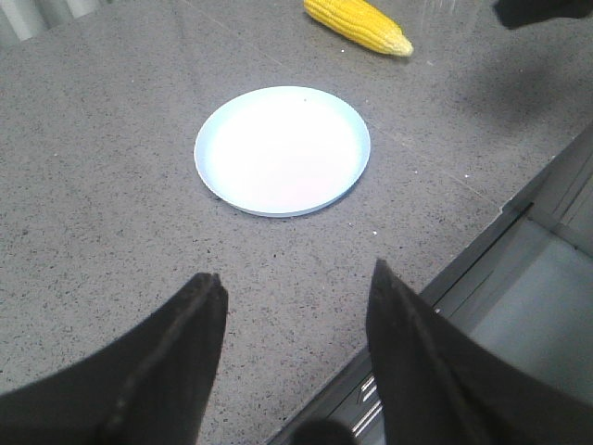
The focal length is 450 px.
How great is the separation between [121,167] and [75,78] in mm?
190

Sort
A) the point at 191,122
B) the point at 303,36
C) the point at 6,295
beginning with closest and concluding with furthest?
the point at 6,295 → the point at 191,122 → the point at 303,36

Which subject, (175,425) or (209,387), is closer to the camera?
(175,425)

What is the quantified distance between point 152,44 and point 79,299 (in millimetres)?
387

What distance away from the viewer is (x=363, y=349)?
35.7cm

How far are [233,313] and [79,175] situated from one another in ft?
0.791

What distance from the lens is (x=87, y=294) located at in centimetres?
39.8

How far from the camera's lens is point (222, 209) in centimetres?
44.8

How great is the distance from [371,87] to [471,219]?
0.705 feet

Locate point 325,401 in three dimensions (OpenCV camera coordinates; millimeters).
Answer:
(22, 155, 355)

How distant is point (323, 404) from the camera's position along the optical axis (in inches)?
14.04

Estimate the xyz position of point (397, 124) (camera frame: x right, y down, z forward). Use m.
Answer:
(0.112, -0.087, 0.512)

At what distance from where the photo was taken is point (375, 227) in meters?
0.426

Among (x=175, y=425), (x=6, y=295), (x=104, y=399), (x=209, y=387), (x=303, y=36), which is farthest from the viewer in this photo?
(x=303, y=36)

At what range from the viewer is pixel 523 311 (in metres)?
1.242

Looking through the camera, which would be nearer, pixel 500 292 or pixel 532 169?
pixel 532 169

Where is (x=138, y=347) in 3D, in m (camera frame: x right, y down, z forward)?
(-0.028, 0.025, 0.080)

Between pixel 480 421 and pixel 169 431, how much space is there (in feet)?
0.175

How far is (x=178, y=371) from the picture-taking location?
8.6 centimetres

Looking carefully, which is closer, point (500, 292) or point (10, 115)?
point (10, 115)

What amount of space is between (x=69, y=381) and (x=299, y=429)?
312 mm

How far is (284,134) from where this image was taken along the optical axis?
19.93 inches

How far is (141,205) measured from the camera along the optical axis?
45.6cm
